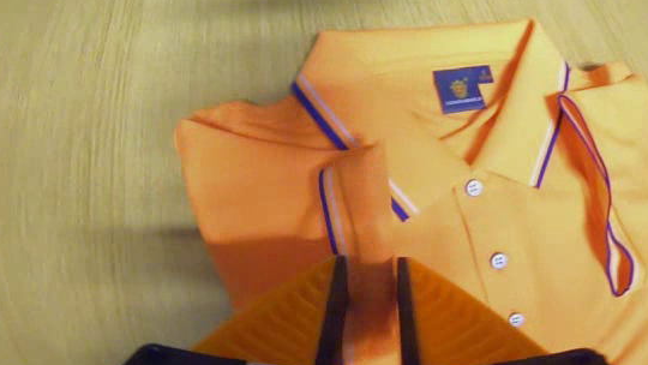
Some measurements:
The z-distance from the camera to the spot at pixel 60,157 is 212mm.
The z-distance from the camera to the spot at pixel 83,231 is 202mm.
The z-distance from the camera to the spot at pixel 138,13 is 234mm.
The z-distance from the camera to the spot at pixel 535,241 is 196mm.
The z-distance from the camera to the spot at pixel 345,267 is 154mm.
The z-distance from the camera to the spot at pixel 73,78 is 223mm.
